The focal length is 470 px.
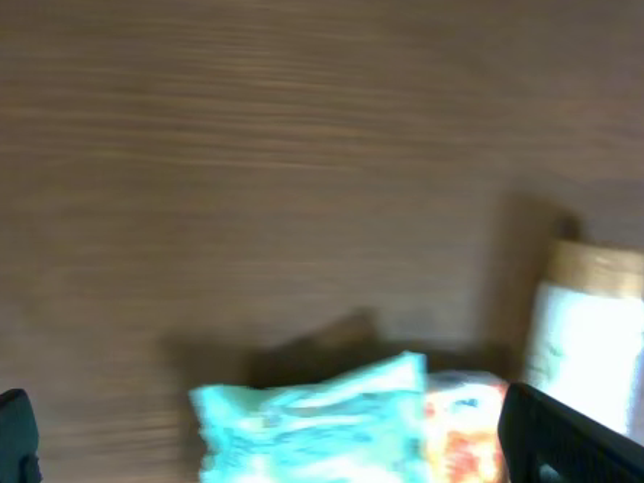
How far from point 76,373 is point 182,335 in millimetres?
61

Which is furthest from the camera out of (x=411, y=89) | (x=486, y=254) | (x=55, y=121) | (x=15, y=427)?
(x=486, y=254)

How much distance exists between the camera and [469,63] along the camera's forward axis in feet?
0.91

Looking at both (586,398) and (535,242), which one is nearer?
(586,398)

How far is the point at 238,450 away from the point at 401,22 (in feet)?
0.80

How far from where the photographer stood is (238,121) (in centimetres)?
25.0

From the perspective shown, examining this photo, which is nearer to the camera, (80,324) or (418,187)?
(80,324)

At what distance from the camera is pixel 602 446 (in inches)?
2.96

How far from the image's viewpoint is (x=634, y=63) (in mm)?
302

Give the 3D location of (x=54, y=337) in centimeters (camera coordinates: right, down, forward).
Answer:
(-14.4, 5.2, 23.9)

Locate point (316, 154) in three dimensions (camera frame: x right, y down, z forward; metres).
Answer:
(-0.003, -0.048, 0.262)

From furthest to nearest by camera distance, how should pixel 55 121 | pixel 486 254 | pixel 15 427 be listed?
pixel 486 254 > pixel 55 121 > pixel 15 427

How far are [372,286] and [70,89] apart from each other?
0.639ft

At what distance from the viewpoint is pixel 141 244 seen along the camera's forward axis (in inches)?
9.62

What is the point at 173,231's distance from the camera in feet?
0.81

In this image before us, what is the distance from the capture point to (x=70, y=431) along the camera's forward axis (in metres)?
0.25

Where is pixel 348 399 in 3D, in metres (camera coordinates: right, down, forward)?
(0.014, 0.086, 0.257)

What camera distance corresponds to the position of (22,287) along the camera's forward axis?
9.14 inches

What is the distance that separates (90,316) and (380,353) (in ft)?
0.55

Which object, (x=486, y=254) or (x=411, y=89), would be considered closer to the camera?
(x=411, y=89)

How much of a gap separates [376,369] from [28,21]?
25.4cm

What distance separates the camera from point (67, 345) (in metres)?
0.24

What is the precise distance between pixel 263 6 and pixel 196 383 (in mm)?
209
